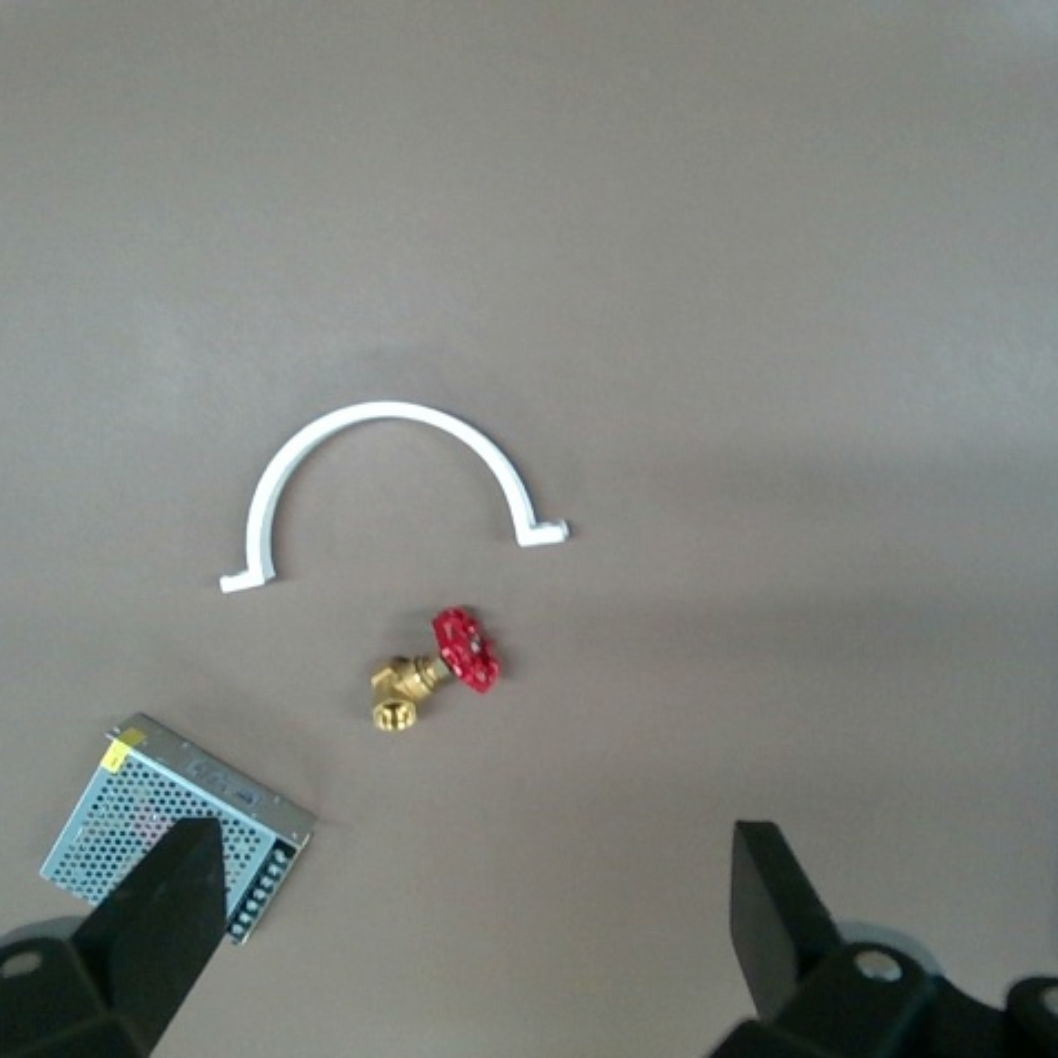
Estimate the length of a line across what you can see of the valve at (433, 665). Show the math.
Physical size ≈ 7.3 cm
Edge pixels: (373, 693), (489, 640)
Apparent size = sqrt((489 - 373)^2 + (693 - 640)^2) = 128 px
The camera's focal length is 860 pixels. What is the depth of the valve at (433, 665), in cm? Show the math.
Depth = focal length * physical size / apparent size = 860 * 7.3 / 128 = 49.0 cm
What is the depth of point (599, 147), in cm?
47.7
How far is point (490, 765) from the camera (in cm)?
52.6
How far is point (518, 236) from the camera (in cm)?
48.4
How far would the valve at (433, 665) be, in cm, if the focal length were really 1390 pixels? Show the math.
Depth = focal length * physical size / apparent size = 1390 * 7.3 / 128 = 79.3 cm
